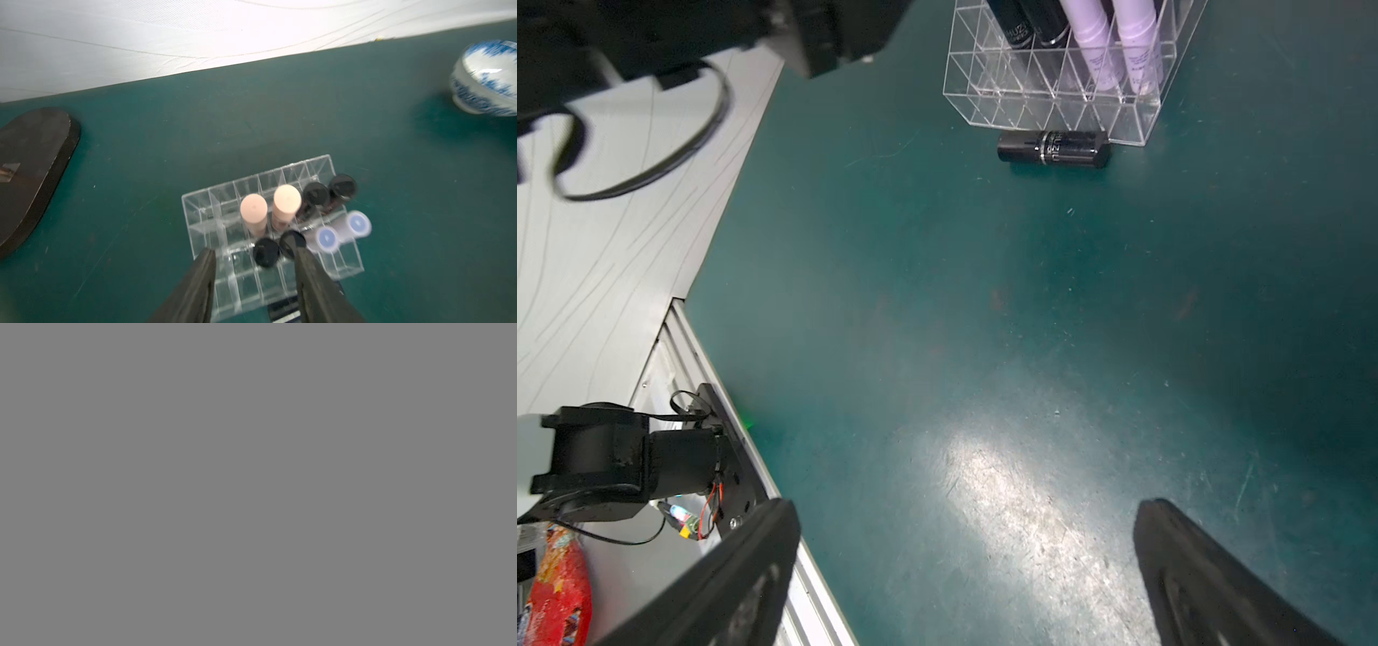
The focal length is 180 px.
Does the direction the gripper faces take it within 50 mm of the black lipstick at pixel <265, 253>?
Yes
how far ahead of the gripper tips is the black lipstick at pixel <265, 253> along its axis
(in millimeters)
29
